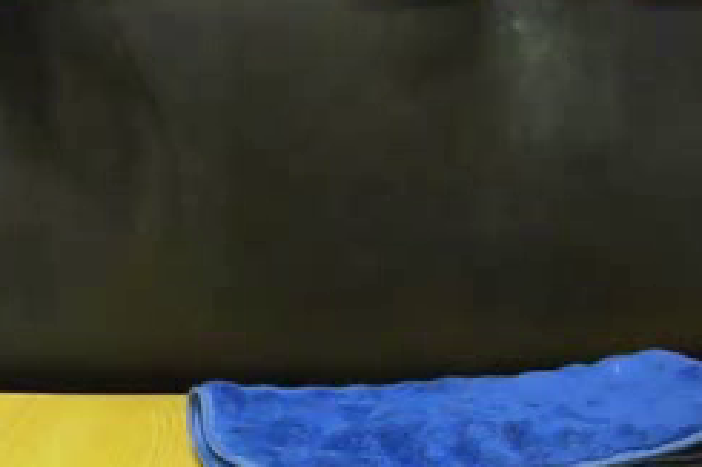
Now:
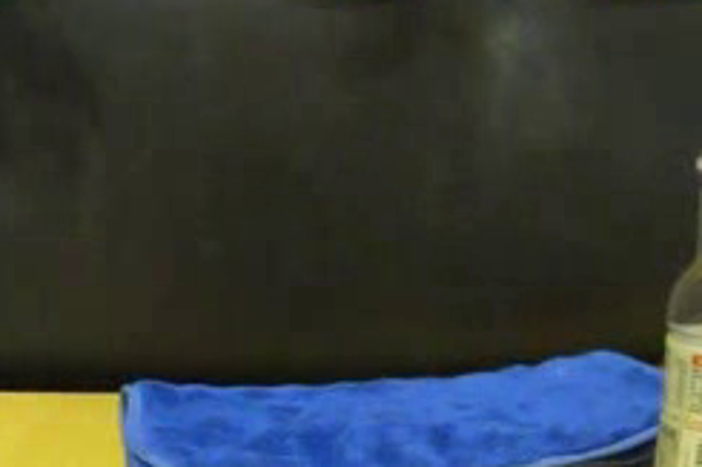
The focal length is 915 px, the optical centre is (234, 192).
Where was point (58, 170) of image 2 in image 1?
[118, 171]
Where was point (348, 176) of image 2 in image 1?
[408, 177]
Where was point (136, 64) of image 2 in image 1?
[198, 64]
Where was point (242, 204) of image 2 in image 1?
[303, 205]
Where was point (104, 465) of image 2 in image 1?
out of view
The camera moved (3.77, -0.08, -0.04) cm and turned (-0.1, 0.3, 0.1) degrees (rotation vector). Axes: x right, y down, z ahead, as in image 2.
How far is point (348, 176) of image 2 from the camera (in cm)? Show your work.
Same point in image 1: (408, 177)
Lens distortion: small
Without the rotation = (408, 177) rotated by (0.1, -0.3, -0.1) degrees = (403, 175)
Shift in x = 403 - 348 = 55 px
Pixels from centre = 403 - 234 = 169 px
Depth = (focal length · move right - pixels from centre · move ahead) / shift = (915 · 3.77 - 169 · (-0.04)) / 55 = (3449.55 - (-6.76)) / 55 = 3456.31 / 55 = 62.8 cm
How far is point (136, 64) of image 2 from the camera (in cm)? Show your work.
Same point in image 1: (198, 64)
Lens distortion: too large to triangulate
Depth ≈ 60.2 cm
